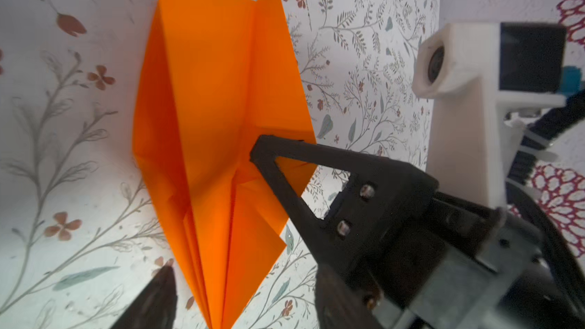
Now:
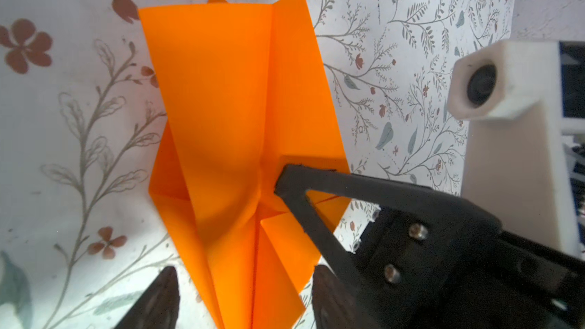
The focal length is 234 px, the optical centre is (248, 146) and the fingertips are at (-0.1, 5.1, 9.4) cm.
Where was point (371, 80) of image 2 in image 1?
[307, 79]
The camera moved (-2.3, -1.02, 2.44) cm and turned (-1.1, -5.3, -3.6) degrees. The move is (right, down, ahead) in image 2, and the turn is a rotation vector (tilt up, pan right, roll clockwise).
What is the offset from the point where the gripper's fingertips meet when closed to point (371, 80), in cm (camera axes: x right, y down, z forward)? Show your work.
Match in image 1: (307, 79)
Lens distortion: small
Corrected for the turn = (307, 79) rotated by (1.1, 5.3, 3.6) degrees = (335, 77)
Parallax in x = 335 − 371 = -36 px
Pixels from centre = 335 − 248 = 87 px
Depth = (focal length × move right − pixels from centre × move ahead) ÷ parallax = (234 × (-2.3) − 87 × 2.44) ÷ (-36) = (-538.2 − 212.28) ÷ (-36) = -750.48 ÷ (-36) = 20.8 cm
Right of the camera ≈ 11.1 cm
Down from the camera ≈ -5.5 cm
Offset = (right, down, depth) − fingertips = (11.1, -5.5, 20.8) − (-0.1, 5.1, 9.4) = (11.2, -10.6, 11.4) cm
Between the fingers? no
